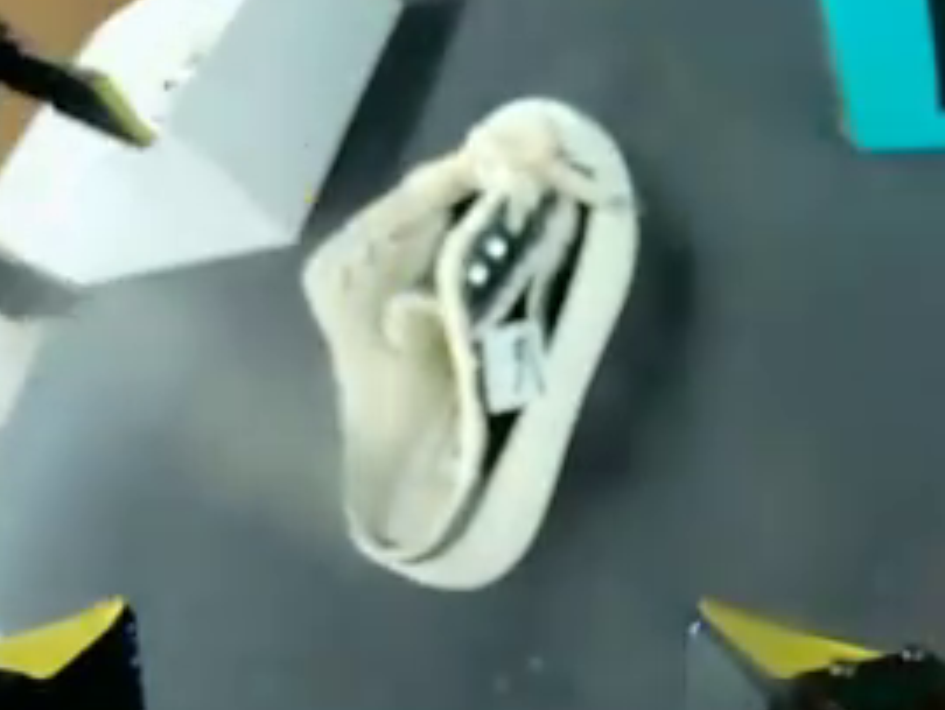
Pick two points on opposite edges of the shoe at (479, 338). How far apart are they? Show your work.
True size ~ 13.3 cm
Edge pixels: (307, 275), (589, 379)
Size in the image = sqrt((589 - 307)**2 + (379 - 275)**2) = 301 px
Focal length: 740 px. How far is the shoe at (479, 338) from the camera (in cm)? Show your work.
Distance = focal length * true size / size in the image = 740 * 13.3 / 301 = 32.7 cm
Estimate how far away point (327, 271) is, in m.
0.33
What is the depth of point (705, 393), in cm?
30.7
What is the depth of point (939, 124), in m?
0.27
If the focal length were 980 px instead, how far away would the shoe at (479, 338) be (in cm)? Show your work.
Distance = focal length * true size / size in the image = 980 * 13.3 / 301 = 43.3 cm
